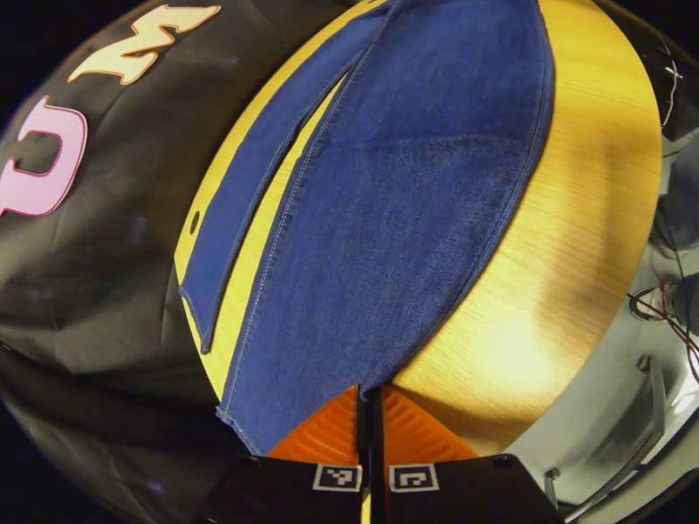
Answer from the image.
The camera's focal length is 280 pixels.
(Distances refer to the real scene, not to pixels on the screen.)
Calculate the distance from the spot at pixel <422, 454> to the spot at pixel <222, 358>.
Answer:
322 millimetres
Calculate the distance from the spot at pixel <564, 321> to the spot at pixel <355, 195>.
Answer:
158 millimetres
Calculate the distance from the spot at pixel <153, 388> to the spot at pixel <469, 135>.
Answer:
959 millimetres
